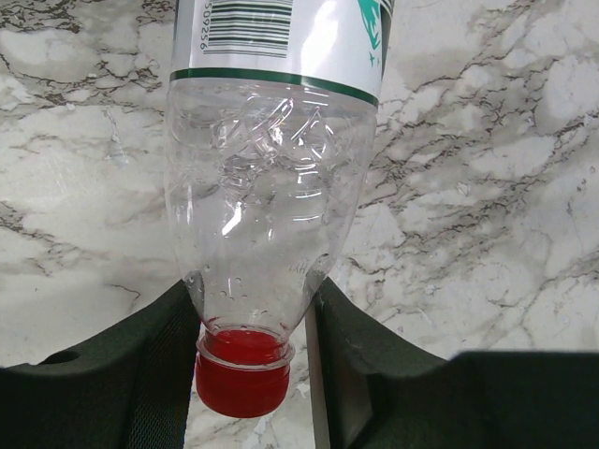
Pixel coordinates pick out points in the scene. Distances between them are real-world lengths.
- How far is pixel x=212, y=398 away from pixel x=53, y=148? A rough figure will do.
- 14 cm.
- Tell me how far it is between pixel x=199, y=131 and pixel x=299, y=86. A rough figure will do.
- 3 cm.
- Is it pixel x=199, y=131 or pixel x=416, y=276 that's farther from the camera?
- Pixel x=416, y=276.
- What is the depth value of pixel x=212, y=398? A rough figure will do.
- 11 cm.
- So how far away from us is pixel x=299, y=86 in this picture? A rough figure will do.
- 10 cm.
